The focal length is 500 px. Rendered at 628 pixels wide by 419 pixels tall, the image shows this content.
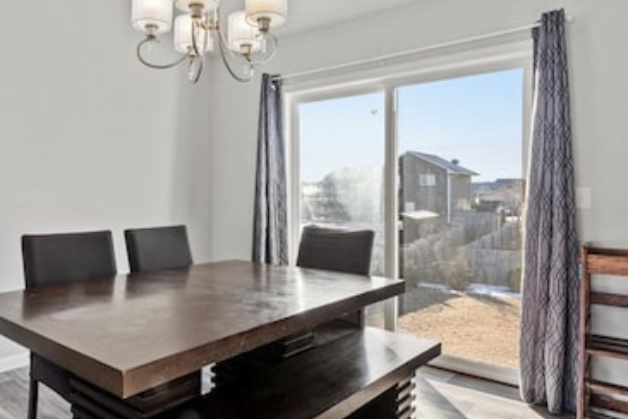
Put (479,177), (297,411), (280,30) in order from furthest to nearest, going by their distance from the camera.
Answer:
(280,30)
(479,177)
(297,411)

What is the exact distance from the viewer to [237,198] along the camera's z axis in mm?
4598

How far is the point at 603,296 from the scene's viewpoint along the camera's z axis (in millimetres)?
2863

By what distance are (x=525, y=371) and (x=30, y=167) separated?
342 centimetres

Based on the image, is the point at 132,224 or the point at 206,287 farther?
the point at 132,224

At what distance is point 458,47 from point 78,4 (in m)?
2.77

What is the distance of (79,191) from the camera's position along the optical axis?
362 cm

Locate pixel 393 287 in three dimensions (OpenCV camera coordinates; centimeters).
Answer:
(35, 36, 242)

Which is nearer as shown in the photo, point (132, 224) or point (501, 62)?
point (501, 62)

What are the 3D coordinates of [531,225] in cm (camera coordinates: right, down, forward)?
(120, 9, 311)

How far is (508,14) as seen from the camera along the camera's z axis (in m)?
3.26

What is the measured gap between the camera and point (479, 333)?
11.6 ft

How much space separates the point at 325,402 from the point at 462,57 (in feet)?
8.14

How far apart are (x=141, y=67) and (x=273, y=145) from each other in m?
1.32

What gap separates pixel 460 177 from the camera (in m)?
3.54

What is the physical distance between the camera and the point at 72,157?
356cm

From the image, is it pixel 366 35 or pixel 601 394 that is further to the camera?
pixel 366 35

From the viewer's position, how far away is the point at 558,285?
3.01 meters

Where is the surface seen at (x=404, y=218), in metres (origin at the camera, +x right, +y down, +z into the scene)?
(0.62, 0.06, 3.78)

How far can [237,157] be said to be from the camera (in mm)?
4578

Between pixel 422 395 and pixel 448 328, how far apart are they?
61cm

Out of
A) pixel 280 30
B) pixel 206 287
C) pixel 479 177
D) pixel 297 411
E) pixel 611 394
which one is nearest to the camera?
pixel 297 411

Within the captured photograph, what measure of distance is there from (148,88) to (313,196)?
1.70 metres
